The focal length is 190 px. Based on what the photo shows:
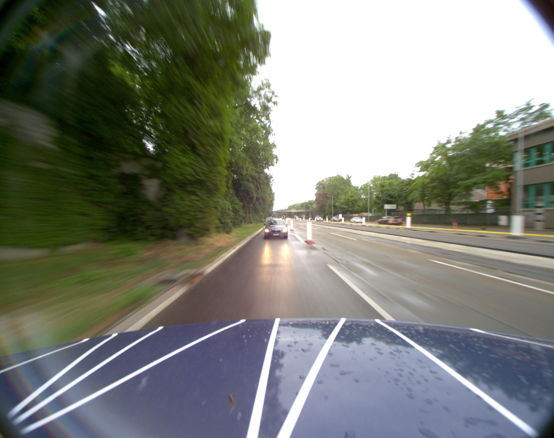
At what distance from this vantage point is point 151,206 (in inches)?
362

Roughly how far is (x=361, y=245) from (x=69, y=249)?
35.7 ft

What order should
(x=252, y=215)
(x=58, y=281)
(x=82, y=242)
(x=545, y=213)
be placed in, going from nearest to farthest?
1. (x=58, y=281)
2. (x=82, y=242)
3. (x=545, y=213)
4. (x=252, y=215)

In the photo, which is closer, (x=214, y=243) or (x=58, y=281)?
(x=58, y=281)

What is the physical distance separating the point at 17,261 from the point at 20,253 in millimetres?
196

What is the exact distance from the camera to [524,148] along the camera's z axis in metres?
21.1

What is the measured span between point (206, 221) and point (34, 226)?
17.8ft

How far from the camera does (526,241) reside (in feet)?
27.2

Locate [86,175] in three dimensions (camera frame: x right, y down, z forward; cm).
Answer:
(-642, -153, 651)

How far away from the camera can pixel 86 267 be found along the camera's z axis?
506cm

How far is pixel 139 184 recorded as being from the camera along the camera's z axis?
30.7 ft

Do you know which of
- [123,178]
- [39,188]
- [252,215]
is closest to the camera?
[39,188]

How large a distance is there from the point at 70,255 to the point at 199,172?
488 centimetres

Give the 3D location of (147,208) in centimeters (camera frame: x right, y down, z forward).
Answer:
(-606, -57, 905)

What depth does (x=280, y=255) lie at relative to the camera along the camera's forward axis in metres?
8.42

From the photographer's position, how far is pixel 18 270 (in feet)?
14.7

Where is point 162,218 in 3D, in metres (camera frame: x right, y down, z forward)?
(-5.58, -0.13, 9.36)

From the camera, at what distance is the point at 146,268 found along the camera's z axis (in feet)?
18.3

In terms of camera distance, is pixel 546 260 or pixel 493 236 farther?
pixel 493 236

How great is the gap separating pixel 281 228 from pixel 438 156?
2958 centimetres

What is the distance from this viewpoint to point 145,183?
9845 mm

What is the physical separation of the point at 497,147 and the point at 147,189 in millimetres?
37069
